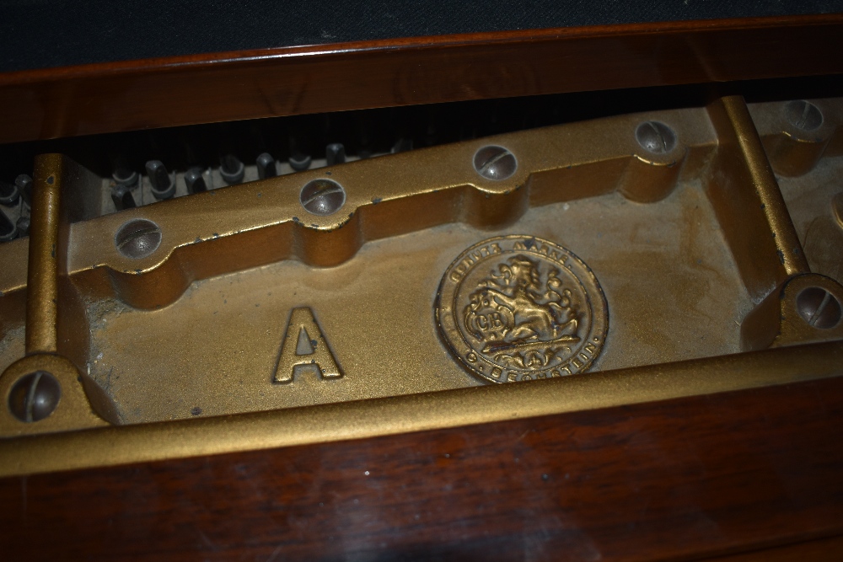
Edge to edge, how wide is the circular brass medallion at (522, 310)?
about 7.0 cm
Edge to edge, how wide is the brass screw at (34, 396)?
about 1.9 cm
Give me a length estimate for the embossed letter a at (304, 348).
about 2.9 cm
